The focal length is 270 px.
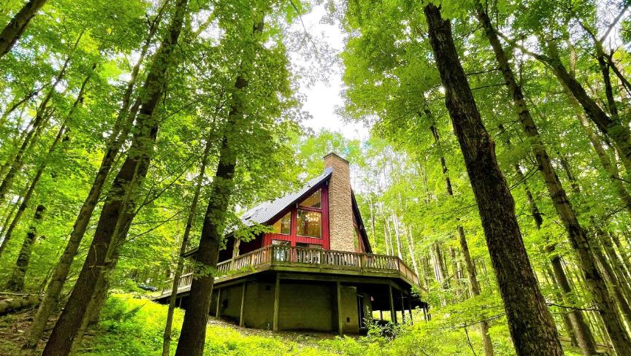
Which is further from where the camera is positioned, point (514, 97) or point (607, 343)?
point (607, 343)

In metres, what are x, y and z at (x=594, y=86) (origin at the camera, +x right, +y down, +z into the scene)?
(8.01, -2.61, 7.06)

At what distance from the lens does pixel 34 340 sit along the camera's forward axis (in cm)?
300

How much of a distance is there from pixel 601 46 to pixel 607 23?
53cm

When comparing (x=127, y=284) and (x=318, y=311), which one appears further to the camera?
(x=318, y=311)

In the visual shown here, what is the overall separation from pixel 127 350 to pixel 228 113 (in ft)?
15.8

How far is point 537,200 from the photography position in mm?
4868

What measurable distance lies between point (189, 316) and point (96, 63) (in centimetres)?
681

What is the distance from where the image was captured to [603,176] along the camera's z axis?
4.15m

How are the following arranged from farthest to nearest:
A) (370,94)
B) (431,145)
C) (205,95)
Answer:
(431,145)
(370,94)
(205,95)

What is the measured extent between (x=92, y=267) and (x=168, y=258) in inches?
97.5

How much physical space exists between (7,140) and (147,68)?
385cm

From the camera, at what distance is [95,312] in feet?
21.1

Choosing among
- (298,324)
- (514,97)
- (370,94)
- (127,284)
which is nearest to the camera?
(514,97)

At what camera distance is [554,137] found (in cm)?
450

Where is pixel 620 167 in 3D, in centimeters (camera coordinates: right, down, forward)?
(718, -25, 581)

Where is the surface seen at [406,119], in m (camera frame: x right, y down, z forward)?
(2.01, -1.28, 5.75)

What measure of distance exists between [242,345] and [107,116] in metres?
6.24

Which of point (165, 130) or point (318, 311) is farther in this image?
point (318, 311)

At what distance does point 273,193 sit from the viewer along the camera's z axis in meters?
5.82

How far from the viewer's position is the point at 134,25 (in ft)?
13.7

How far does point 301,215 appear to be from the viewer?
1461 centimetres

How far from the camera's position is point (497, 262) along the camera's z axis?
245cm
